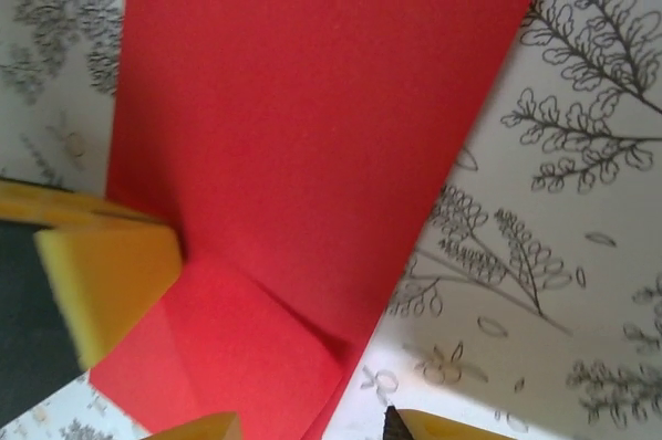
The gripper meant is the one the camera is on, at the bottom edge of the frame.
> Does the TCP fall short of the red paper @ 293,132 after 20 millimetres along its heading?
yes
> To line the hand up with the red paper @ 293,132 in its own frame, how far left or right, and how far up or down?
left: 5 millimetres, up: 57 millimetres
